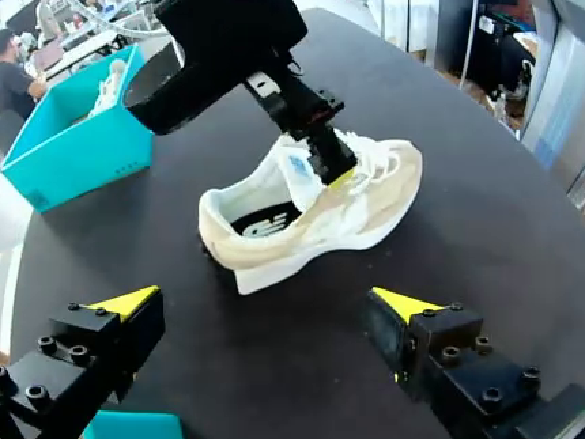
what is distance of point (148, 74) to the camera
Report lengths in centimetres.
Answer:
14.2 cm
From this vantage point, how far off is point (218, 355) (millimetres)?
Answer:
284 mm
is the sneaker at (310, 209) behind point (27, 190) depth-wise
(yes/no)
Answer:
no
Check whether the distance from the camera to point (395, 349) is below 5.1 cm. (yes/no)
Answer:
no
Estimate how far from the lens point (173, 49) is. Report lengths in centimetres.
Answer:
14.2 cm
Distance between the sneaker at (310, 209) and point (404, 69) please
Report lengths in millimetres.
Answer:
498 mm
